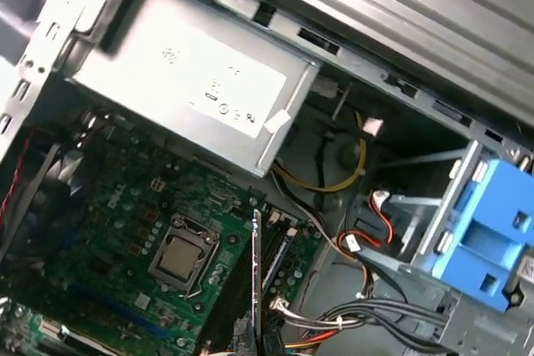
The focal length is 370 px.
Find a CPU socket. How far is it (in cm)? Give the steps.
Pixel: (189, 247)
Edge pixels: (167, 283), (199, 224)
Apparent size = sqrt((199 - 167)**2 + (283 - 224)**2) = 67 px
Physical size ~ 6.5 cm
Depth = focal length * physical size / apparent size = 370 * 6.5 / 67 = 35.9 cm
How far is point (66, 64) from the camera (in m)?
0.222
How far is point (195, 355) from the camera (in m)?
0.358
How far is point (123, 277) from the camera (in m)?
0.366
